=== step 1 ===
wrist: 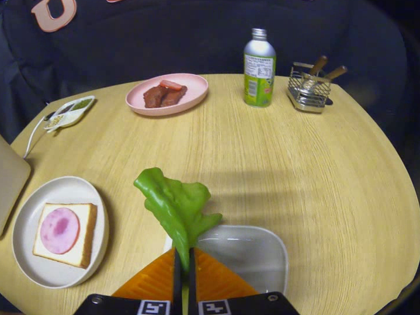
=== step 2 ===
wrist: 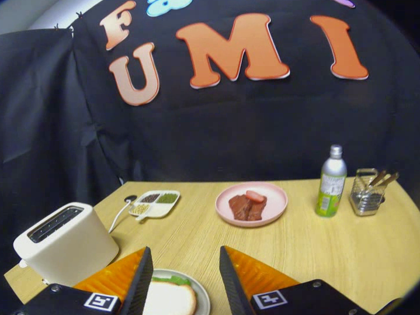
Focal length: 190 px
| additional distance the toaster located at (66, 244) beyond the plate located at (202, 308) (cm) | 3.8 |
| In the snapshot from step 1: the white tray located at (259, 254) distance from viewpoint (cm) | 18.3 |
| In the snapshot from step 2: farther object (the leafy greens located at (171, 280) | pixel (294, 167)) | pixel (294, 167) |
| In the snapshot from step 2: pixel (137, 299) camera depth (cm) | 6.7 |
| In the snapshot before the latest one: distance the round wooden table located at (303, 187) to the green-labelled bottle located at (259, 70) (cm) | 23.6 |
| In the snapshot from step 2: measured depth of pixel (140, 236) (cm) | 46.0 |
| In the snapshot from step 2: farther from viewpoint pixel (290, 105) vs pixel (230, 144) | pixel (230, 144) |
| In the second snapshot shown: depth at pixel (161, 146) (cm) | 92.1 |
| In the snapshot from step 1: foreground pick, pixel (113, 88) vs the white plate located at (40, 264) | white plate located at (40, 264) |
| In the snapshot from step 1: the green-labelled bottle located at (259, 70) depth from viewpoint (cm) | 30.6 |
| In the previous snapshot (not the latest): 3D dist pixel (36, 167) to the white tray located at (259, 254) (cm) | 49.9 |
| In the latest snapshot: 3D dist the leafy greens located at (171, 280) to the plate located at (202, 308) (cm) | 9.1 |
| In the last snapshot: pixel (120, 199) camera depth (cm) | 70.7 |
